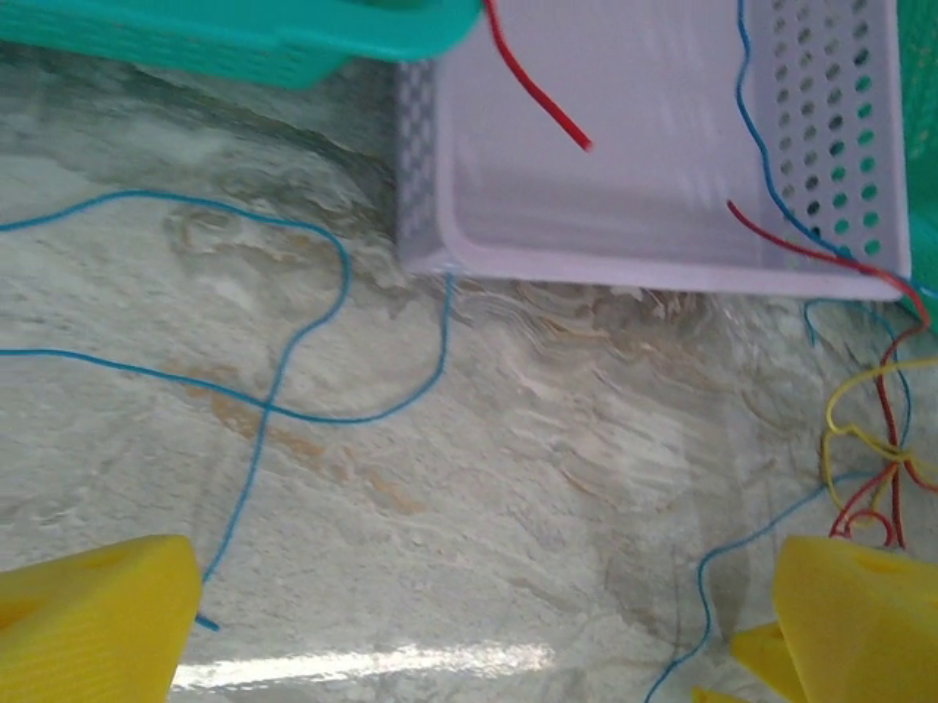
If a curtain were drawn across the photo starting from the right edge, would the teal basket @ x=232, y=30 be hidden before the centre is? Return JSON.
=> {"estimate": "no"}
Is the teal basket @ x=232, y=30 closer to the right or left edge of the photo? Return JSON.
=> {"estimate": "left"}
